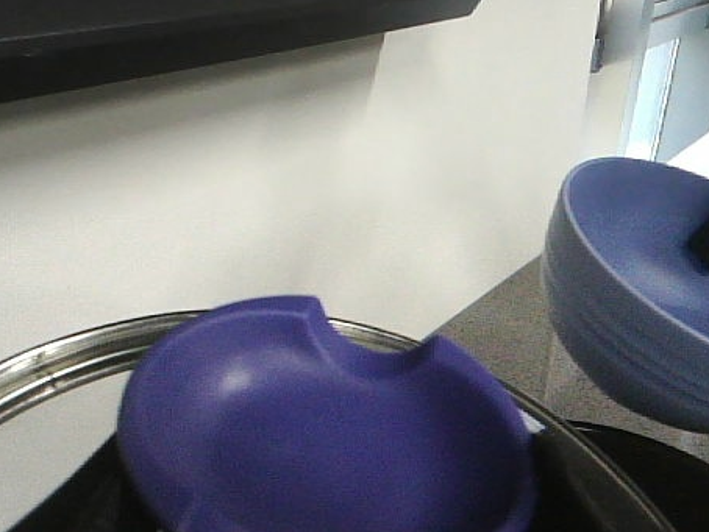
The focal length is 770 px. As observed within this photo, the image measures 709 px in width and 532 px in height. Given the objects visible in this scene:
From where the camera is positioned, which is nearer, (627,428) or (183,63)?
(183,63)

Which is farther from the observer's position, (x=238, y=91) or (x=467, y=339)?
(x=467, y=339)

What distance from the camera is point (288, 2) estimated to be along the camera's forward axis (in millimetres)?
354

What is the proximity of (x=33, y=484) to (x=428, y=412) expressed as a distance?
0.336 meters

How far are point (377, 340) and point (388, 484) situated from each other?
0.094 m

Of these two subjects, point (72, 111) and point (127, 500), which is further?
point (72, 111)

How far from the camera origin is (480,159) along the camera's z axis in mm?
693

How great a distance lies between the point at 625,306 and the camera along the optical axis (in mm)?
291

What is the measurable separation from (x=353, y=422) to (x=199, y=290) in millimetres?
342

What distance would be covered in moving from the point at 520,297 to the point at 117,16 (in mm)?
577

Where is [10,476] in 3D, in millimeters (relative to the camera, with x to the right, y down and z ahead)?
(-171, 105, 383)

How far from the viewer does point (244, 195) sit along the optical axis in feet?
1.519

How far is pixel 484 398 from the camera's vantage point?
123 millimetres

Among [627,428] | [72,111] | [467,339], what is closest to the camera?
[72,111]

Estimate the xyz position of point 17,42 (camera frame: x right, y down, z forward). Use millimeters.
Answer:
(-111, -73, 253)

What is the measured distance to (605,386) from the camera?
32.7 cm

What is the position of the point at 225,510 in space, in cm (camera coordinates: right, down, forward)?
(-1.8, 3.4, 10.8)

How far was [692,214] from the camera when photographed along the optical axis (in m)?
0.381

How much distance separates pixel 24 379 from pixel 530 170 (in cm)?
67.4

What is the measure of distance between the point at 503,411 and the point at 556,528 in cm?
2.4

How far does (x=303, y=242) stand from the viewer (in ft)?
1.717

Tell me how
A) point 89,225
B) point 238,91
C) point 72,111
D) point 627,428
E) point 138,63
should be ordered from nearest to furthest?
point 138,63
point 72,111
point 89,225
point 238,91
point 627,428

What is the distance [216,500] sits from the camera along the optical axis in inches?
4.27
